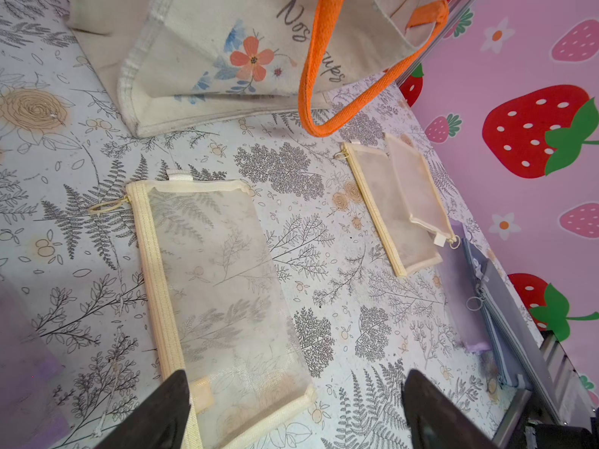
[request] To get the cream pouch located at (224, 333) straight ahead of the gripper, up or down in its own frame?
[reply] Down
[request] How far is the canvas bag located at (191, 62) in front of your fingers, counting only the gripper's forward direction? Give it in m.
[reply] 0.208m
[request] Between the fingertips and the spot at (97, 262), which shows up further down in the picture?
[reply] The fingertips
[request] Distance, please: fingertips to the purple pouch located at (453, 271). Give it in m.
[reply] 0.438m
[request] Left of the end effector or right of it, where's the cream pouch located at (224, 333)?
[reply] Left
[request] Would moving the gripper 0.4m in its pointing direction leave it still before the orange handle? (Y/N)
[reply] N
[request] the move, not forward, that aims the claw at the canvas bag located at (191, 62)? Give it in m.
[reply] 0.098m left; 0.115m up
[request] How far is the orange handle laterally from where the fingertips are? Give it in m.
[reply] 0.130m right
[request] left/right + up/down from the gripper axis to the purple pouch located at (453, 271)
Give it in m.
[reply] 0.268m right; 0.165m down
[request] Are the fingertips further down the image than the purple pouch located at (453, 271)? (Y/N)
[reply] Y
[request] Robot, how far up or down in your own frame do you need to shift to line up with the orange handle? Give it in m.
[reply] 0.157m up
